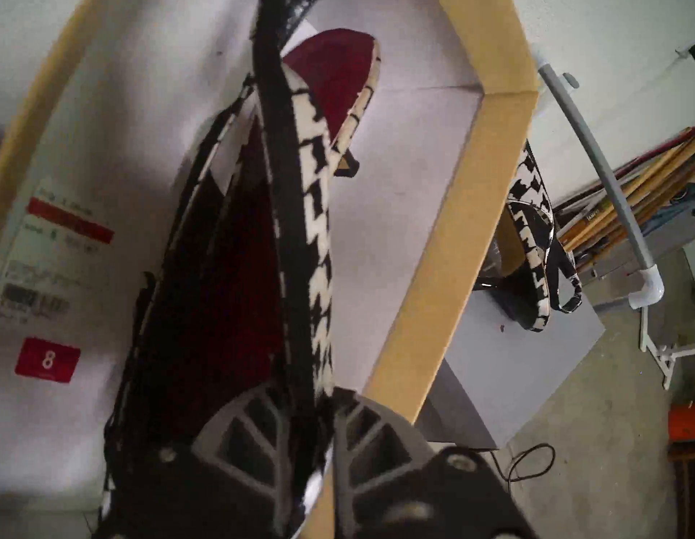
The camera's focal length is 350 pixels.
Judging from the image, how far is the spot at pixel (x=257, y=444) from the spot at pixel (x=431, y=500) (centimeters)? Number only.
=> 4.3
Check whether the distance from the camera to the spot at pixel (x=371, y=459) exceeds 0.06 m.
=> Yes.
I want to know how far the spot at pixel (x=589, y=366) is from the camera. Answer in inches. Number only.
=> 75.0
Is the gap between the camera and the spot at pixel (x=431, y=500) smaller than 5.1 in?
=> Yes.
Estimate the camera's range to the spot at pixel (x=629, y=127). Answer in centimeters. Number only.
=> 83.3
